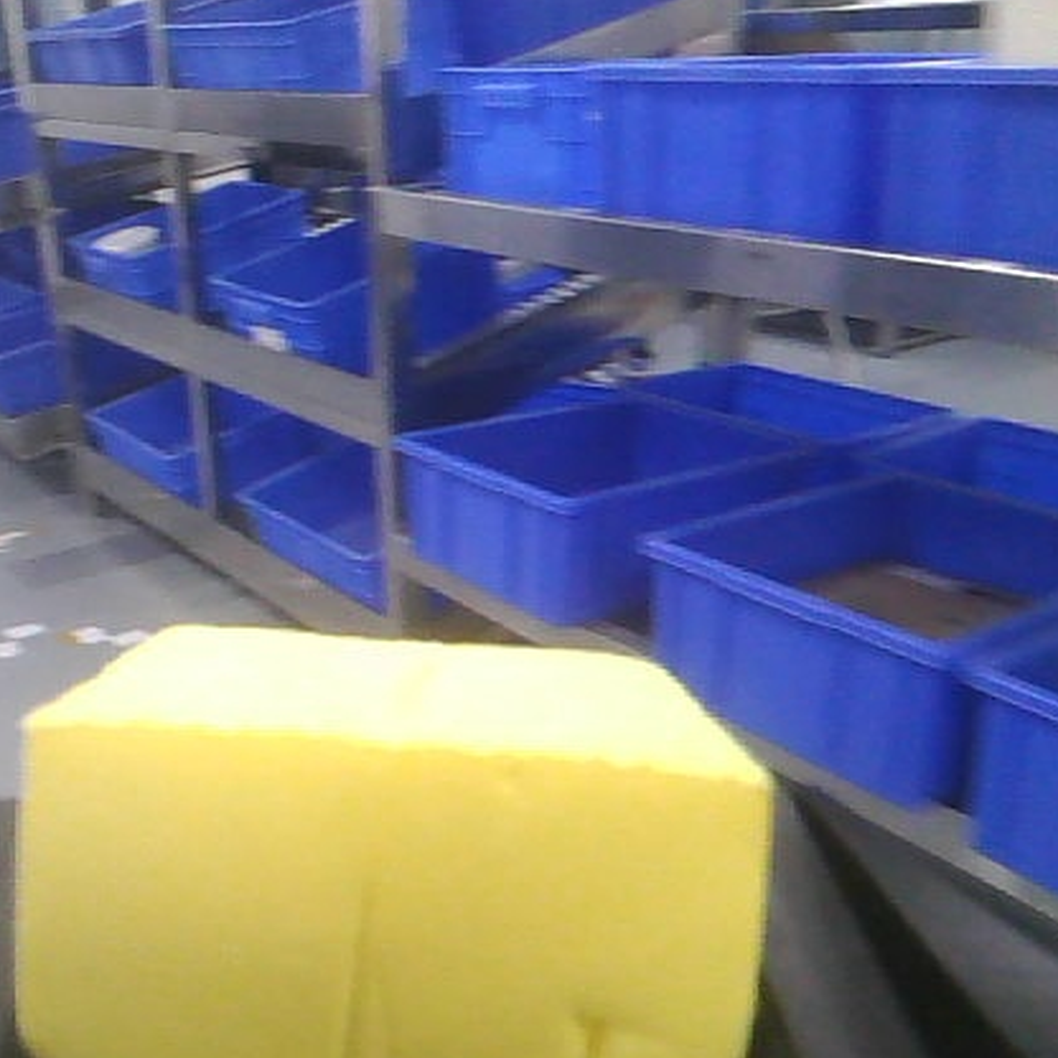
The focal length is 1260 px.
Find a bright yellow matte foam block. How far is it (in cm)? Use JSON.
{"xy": [398, 906], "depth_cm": 8.5}
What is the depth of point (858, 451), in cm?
158.3
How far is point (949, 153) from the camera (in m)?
1.041
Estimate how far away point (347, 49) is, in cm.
194.0
